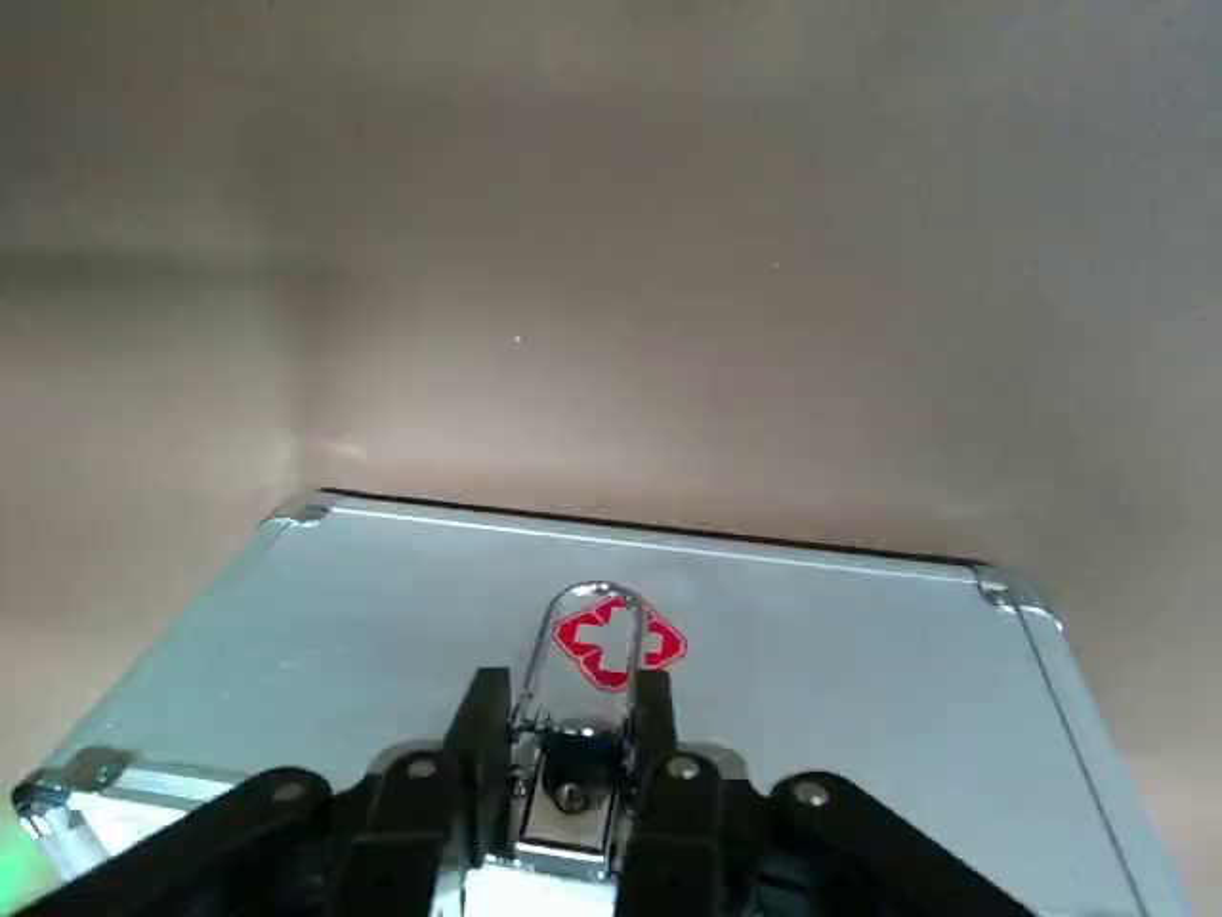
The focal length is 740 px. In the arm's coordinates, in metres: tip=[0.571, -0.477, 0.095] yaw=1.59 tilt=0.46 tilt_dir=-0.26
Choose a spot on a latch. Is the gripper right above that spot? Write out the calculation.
Latch: at (568, 799)
Going straight down, the gripper lands at: (575, 709)
Offset right in the image ≈ 0.003 m
Offset up in the image ≈ -0.002 m
Image right, in the arm's axes = (cos(yaw), sin(yaw)) = (cos(1.59), sin(1.59)) = (-0.019, 1.000)
Image up, in the arm's axes = (-sin(yaw), cos(yaw)) = (-1.000, -0.019)
Move = offset right × image right + offset up × image up = 0.003 × (-0.019, 1.000) + (-0.002) × (-1.000, -0.019) = (0.002, 0.003) m
Target = tip + move = (0.571, -0.477) + (0.002, 0.003) = (0.573, -0.474) m
Length of the move = √(0.002² + 0.003²) = 0.004 m
Lined up (within 0.02 m)? 0.004 < 0.02, so yes
